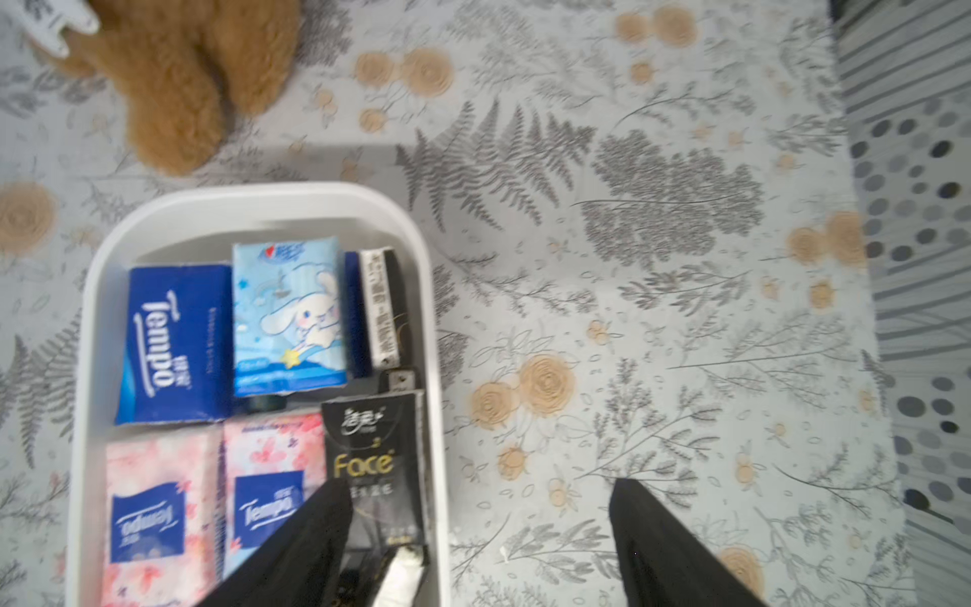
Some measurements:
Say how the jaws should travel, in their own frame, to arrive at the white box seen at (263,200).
left 4.5 inches, up 2.1 inches and forward 4.6 inches

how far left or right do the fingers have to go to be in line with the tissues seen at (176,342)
left 5.8 inches

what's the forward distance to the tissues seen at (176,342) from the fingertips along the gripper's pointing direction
about 2.9 inches

